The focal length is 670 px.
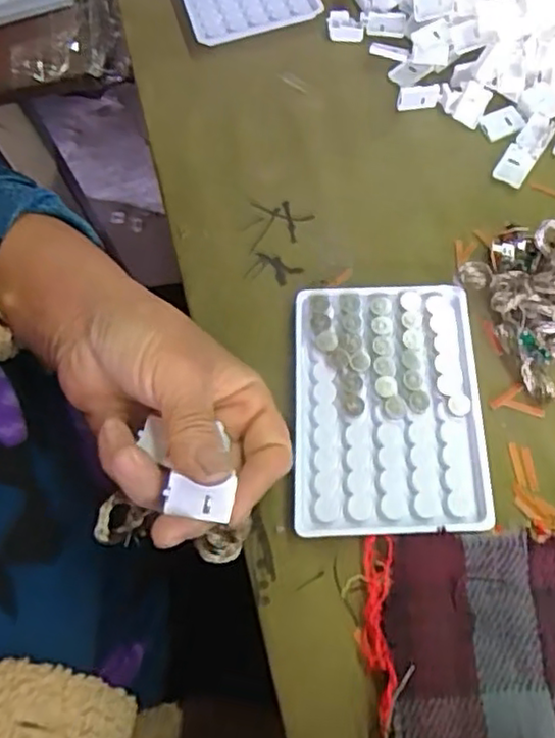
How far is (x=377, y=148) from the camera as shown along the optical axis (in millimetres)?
425

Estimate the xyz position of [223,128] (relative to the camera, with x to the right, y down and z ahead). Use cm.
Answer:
(-3.5, -16.3, 43.9)

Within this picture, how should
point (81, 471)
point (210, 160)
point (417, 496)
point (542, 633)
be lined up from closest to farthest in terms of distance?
point (542, 633)
point (417, 496)
point (81, 471)
point (210, 160)

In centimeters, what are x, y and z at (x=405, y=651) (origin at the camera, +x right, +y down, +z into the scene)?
(5.7, 11.8, 30.5)

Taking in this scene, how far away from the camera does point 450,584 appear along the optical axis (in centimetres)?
31.2

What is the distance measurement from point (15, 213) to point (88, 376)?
0.318 feet

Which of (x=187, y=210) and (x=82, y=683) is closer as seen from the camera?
(x=82, y=683)

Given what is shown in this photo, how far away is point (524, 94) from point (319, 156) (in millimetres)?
141

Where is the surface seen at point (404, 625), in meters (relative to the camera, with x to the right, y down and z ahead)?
(0.057, 0.109, 0.309)

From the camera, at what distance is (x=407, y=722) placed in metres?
0.295

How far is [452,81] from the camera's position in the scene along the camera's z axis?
41.5 cm

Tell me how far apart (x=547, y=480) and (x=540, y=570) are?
49 mm

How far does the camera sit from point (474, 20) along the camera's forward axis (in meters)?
0.405

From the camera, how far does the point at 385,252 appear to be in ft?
1.294

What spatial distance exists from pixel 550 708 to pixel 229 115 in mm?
376

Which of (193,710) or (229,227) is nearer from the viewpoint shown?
(229,227)

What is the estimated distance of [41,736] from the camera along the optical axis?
282 millimetres

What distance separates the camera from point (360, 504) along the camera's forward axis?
0.335 m

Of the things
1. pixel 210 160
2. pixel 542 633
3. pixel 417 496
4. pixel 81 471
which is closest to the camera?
pixel 542 633

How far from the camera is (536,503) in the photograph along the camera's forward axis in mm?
334

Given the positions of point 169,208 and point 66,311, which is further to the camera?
point 169,208

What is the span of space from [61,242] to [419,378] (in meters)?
0.196
